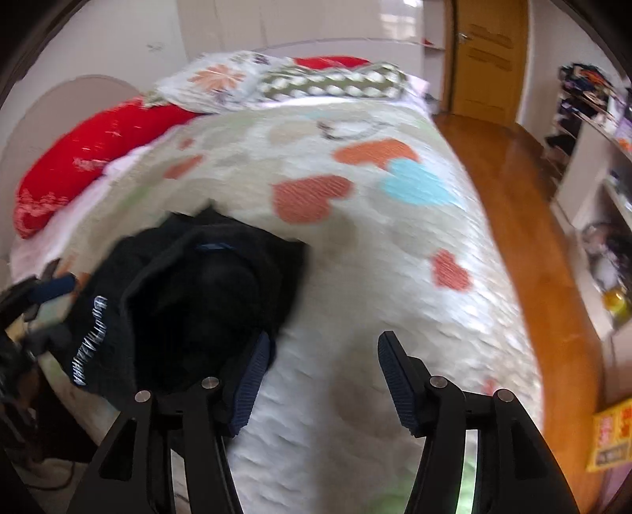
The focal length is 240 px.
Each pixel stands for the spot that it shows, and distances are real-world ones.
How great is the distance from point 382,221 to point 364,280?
0.235ft

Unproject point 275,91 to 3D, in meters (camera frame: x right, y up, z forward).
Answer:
(-0.130, 0.509, 0.534)

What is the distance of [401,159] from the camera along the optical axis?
0.919ft

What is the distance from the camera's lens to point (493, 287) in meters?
0.194

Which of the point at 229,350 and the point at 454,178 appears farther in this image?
the point at 454,178

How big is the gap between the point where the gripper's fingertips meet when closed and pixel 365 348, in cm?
4.2

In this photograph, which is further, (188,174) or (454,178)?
(188,174)

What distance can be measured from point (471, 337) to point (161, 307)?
22.7 cm

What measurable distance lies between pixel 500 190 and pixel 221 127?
143.0 centimetres

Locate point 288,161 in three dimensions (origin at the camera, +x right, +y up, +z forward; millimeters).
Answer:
(-47, 154, 309)

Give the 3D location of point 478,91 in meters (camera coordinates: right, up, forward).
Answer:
(1.631, 1.897, 1.605)

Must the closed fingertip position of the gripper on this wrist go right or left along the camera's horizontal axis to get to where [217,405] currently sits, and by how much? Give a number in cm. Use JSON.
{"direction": "left", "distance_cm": 3.6}

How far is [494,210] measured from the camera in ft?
3.222

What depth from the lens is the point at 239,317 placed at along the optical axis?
0.148 m

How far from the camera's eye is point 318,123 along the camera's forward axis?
39.4 centimetres

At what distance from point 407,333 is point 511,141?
2.636 metres

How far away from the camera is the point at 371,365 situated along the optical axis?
0.150 m

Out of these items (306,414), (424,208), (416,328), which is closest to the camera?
(306,414)

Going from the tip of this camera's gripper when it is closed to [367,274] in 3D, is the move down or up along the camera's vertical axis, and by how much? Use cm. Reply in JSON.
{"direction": "up", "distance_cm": 3.5}

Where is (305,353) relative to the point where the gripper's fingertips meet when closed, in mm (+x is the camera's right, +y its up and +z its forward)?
(-12, -18, 28)

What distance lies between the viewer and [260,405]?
137 mm

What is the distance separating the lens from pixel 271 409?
135mm

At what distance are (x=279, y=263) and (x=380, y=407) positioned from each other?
126mm

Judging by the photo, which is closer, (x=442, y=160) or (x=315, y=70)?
(x=442, y=160)

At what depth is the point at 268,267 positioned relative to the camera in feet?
0.543

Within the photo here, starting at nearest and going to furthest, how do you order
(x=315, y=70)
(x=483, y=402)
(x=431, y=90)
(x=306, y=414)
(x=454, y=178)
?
(x=483, y=402)
(x=306, y=414)
(x=454, y=178)
(x=315, y=70)
(x=431, y=90)
